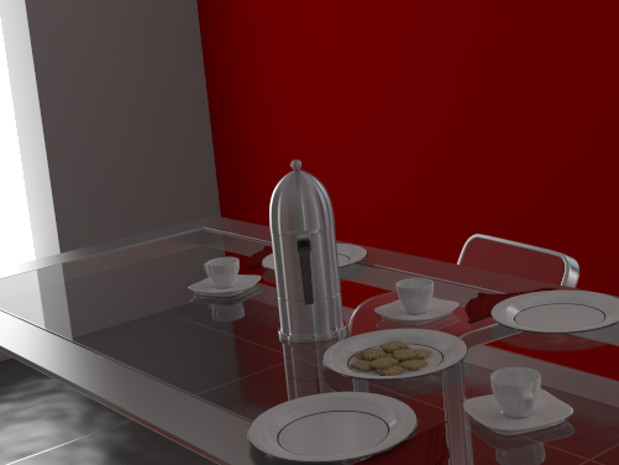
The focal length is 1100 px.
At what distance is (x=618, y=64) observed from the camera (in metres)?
3.54

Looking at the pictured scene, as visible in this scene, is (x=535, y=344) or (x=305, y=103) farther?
(x=305, y=103)

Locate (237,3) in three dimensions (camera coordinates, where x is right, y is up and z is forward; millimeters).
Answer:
(-338, 1080, 5118)

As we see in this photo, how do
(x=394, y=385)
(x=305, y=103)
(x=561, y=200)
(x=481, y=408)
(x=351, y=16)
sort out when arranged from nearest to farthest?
(x=481, y=408) < (x=394, y=385) < (x=561, y=200) < (x=351, y=16) < (x=305, y=103)

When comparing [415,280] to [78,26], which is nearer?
[415,280]

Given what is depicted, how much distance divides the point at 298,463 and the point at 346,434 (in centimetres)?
9

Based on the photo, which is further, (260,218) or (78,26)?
(260,218)

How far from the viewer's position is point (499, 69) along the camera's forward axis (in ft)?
12.9

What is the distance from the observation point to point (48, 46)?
494 centimetres

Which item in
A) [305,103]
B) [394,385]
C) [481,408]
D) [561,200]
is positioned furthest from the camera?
[305,103]

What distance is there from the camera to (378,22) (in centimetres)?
439

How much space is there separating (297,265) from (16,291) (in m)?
0.77

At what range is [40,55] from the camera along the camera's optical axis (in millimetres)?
4921

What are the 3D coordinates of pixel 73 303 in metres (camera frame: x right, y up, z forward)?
(-0.45, -0.14, 2.11)

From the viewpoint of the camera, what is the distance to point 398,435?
1.35 meters

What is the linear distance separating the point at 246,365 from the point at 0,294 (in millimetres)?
760

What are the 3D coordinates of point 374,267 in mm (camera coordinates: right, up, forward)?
(128, -68, 2155)

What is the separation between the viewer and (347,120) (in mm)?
4672

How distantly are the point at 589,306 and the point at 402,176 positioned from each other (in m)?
2.71

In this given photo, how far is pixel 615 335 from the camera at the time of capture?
5.42ft

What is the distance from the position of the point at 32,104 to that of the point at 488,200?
2.19 meters

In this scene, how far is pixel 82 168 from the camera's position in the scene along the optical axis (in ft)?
16.8

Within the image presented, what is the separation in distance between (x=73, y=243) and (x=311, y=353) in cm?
361
